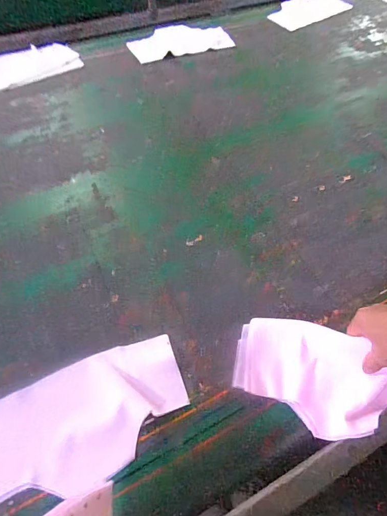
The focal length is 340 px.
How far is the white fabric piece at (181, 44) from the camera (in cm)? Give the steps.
Edge pixels: (129, 50), (226, 31)
Real size ≈ 30.8 cm
Size in pixels = √((226 − 129)² + (50 − 31)²) = 99 px
Depth = focal length × real size ÷ size in pixels = 340 × 30.8 ÷ 99 = 105.8 cm
